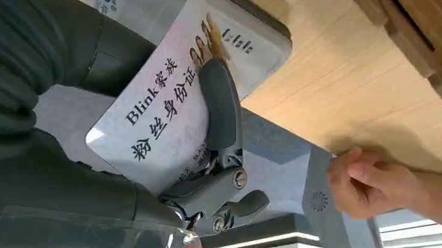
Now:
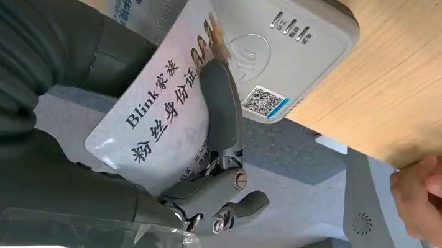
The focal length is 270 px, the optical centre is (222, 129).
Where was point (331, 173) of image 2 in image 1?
[297, 154]
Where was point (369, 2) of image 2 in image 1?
[305, 21]
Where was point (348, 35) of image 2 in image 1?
[281, 49]
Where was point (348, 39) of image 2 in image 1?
[281, 52]
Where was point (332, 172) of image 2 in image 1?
[298, 153]
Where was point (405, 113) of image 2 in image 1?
[338, 110]
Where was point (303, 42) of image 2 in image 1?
[247, 52]
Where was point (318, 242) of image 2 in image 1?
[281, 216]
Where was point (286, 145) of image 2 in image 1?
[257, 124]
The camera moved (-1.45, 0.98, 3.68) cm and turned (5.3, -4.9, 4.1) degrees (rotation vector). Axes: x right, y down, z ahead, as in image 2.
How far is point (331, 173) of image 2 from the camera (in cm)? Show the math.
In image 1: (297, 154)
Lens distortion: small
Corrected for the turn = (297, 154) rotated by (-5.3, 4.9, -4.1) degrees = (326, 174)
Disparity in x = 326 - 331 = -5 px, too small to triangulate
Depth ≈ 182.0 cm
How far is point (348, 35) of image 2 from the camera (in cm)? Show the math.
In image 1: (281, 49)
Lens distortion: small
Corrected for the turn = (281, 49) rotated by (-5.3, 4.9, -4.1) degrees = (299, 69)
Disparity in x = 299 - 348 = -49 px
Pixels from centre = 299 - 222 = 77 px
Depth = (focal length · move right - pixels from centre · move ahead) / disparity = (270 · (-1.45) - 77 · 3.68) / (-49) = (-391.5 - 283.36) / (-49) = -674.86 / (-49) = 13.8 cm
